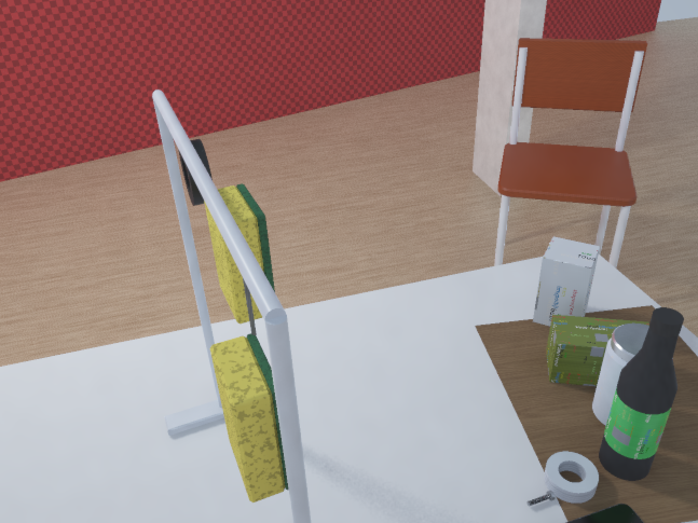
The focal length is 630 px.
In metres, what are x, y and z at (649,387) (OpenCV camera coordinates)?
(0.329, 0.138, 0.688)

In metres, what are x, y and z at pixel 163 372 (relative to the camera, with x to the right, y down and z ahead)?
(-0.285, 0.170, 0.957)

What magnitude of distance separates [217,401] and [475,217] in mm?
2165

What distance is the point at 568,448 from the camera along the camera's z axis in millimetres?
810

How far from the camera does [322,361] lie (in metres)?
0.964

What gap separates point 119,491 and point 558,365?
23.98 inches

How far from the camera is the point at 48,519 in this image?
2.463 feet

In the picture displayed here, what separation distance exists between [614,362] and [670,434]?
140 mm

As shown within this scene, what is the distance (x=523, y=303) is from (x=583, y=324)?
6.74 inches

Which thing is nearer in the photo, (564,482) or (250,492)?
(250,492)

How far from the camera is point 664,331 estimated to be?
0.658 m

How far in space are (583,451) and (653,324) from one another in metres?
0.226

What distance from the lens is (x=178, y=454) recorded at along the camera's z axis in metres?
0.825

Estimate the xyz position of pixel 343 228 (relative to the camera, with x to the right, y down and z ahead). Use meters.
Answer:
(-0.025, -0.152, 2.835)

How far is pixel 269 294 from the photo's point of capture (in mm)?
331

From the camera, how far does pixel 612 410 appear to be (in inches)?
29.37

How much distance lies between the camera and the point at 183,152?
0.500 metres

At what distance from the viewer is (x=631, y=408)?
0.710 meters

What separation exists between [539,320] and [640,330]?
0.749 ft
